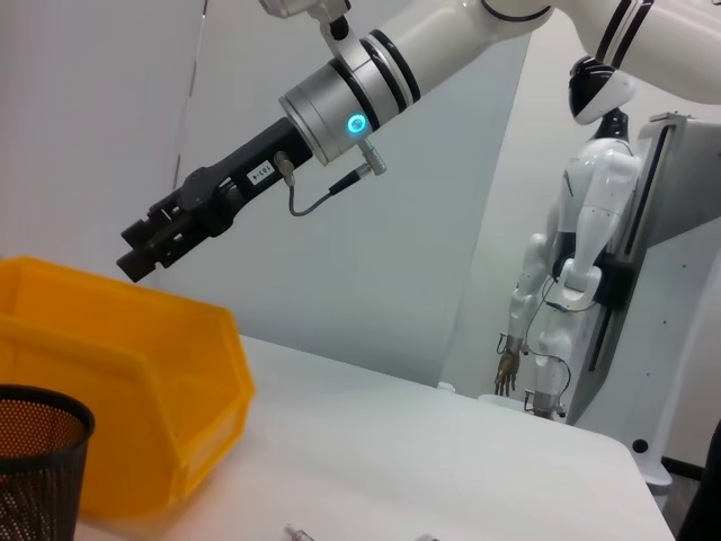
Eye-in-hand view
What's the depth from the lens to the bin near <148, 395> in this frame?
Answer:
It's roughly 1.4 feet from the lens.
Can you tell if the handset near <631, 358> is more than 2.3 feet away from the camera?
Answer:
The camera can't see the handset from here.
